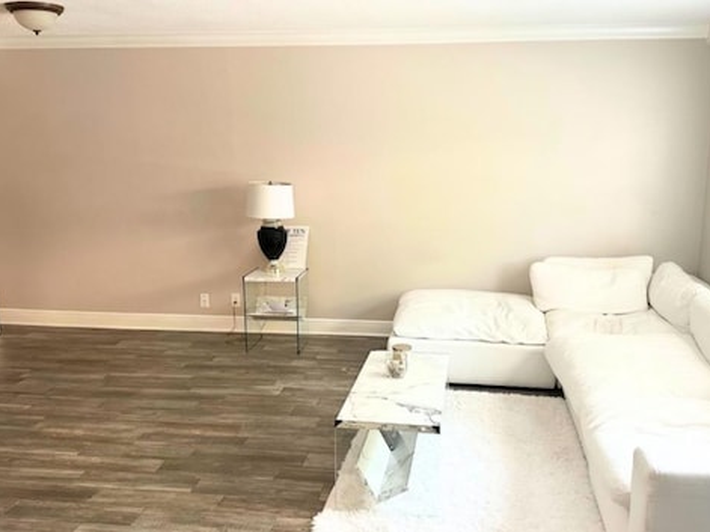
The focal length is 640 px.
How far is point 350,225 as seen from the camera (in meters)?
5.06

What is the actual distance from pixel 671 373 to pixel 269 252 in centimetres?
288

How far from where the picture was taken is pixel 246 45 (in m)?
4.91

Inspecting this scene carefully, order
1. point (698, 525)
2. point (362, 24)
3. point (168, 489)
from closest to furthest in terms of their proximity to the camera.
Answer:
point (698, 525), point (168, 489), point (362, 24)

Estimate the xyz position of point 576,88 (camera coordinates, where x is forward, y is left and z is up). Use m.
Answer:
(4.58, -1.60, 1.28)

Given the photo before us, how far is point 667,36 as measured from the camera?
4.40 m

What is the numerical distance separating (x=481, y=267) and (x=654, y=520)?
10.1ft

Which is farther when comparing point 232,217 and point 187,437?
point 232,217

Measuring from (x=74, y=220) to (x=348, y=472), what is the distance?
355 centimetres

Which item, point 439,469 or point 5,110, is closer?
point 439,469

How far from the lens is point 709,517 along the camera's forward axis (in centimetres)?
195

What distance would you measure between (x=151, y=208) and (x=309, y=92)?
1597mm

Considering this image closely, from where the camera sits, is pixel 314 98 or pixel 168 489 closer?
pixel 168 489

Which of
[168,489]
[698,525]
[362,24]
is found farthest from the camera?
[362,24]

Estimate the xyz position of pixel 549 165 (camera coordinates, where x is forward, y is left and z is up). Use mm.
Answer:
(4718, -1443, 749)

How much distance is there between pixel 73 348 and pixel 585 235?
3.96 meters

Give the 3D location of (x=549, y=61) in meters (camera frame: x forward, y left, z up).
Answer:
(4.58, -1.40, 1.48)

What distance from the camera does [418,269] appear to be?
5038mm

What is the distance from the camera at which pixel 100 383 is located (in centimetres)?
427

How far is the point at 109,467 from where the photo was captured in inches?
125

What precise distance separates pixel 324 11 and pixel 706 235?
3.07m

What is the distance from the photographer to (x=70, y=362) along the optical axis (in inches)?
184

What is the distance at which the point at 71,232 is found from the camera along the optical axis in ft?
17.8
